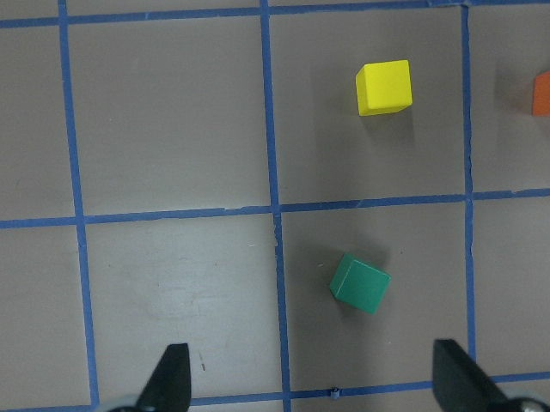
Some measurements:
Report the depth value at pixel (294,305). Don't use digits.

Twenty inches

I want to know how far pixel (46,243) is from the camera. Don't use digits.

Nineteen inches

How far from the camera would you say pixel (11,200) is? Don't use digits.

Nineteen inches

How far away from the viewer does pixel (32,145) sit? Don't use digits.

Nineteen inches

What's the distance from my viewpoint to pixel (44,378)? Don't use digits.

Nineteen inches

Taking 10 inches as the threshold, is pixel (305,346) beyond it from the camera?

Yes

Pixel (15,292) is how far from the camera? Don't use digits.

Nineteen inches

